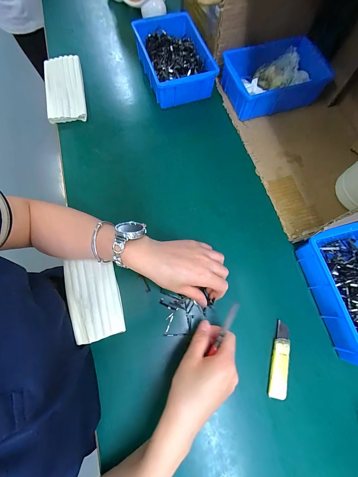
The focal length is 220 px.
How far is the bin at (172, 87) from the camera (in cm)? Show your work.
Edges: (160, 15), (194, 101)
True size parallel to the image plane ≈ 20.4 cm
Size in pixels = √((194 - 160)² + (101 - 15)²) = 92 px
Distance from the camera = focal length × true size / size in pixels = 220 × 20.4 / 92 = 48.8 cm
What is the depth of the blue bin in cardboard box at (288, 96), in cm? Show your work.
Edges: (222, 88), (329, 65)
True size parallel to the image plane ≈ 23.4 cm
Size in pixels = √((329 - 222)² + (88 - 65)²) = 109 px
Distance from the camera = focal length × true size / size in pixels = 220 × 23.4 / 109 = 47.2 cm
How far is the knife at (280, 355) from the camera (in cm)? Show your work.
Edges: (284, 324), (276, 399)
True size parallel to the image plane ≈ 11.6 cm
Size in pixels = √((284 - 276)² + (399 - 324)²) = 75 px
Distance from the camera = focal length × true size / size in pixels = 220 × 11.6 / 75 = 34.0 cm
